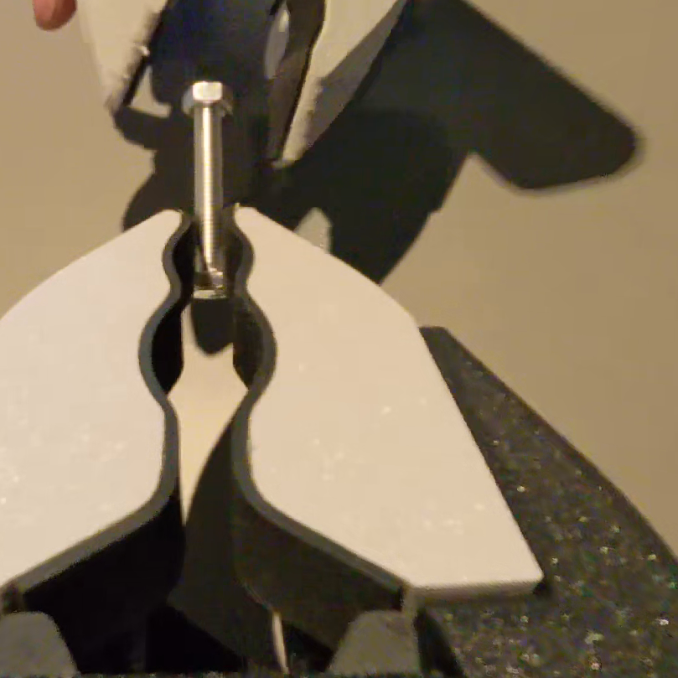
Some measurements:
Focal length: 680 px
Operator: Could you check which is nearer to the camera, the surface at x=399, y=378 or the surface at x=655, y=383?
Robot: surface at x=399, y=378
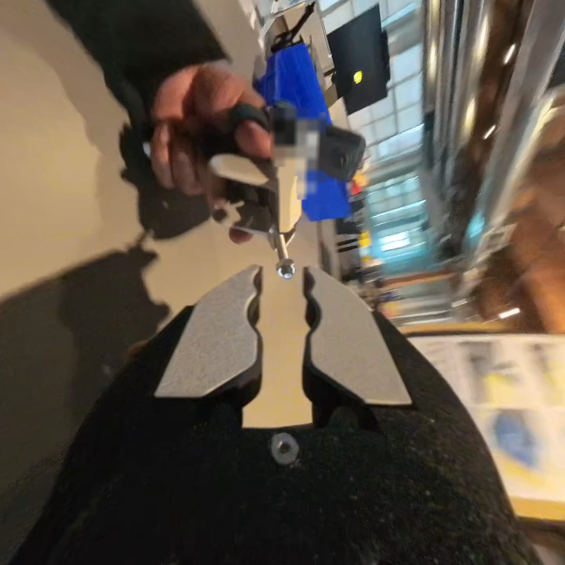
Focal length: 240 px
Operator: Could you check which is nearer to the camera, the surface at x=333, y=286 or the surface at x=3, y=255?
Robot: surface at x=333, y=286
